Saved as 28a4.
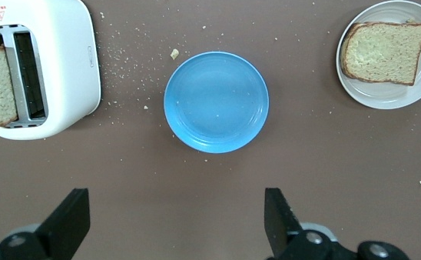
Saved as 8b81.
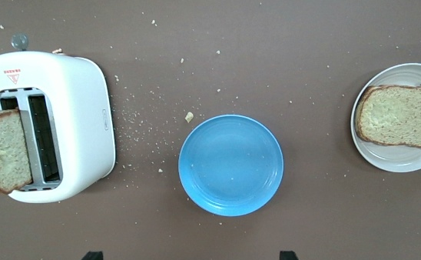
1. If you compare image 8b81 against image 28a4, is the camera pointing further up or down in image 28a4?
down
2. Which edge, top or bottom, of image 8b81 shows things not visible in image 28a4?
top
